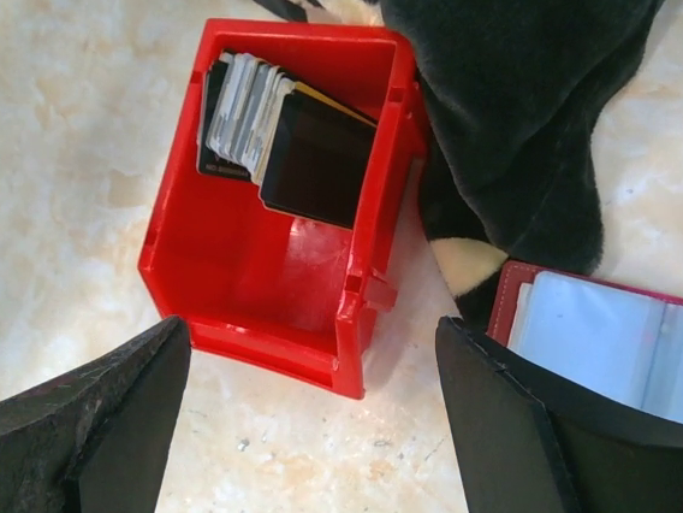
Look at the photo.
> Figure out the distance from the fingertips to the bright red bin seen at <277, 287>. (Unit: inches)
7.1 inches
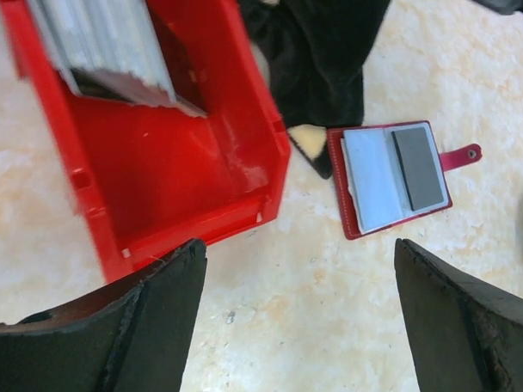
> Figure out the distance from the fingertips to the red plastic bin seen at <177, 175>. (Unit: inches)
6.0 inches
